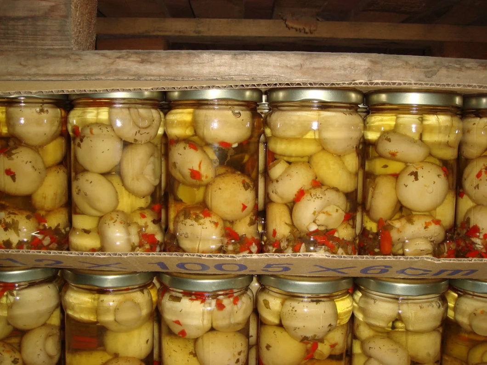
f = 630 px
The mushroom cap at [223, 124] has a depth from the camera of 436 millimeters.
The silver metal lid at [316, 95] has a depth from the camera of 419 millimeters.
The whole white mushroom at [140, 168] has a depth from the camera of 448 millimeters.
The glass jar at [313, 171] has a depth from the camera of 443 millimeters.
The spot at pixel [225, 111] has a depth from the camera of 436 millimeters.
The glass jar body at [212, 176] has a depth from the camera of 442 millimeters.
